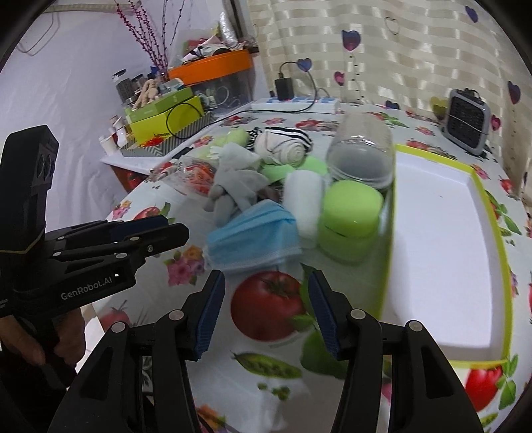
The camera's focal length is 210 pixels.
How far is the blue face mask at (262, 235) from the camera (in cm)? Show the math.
Physical size ≈ 8.8 cm
Edges: (208, 261), (295, 220)
Apparent size = √((295 - 208)² + (261 - 220)²) = 96 px
Depth = focal length · physical size / apparent size = 210 · 8.8 / 96 = 19.3 cm
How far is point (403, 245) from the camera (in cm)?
17.3
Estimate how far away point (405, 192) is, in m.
0.219
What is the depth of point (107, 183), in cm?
87.3
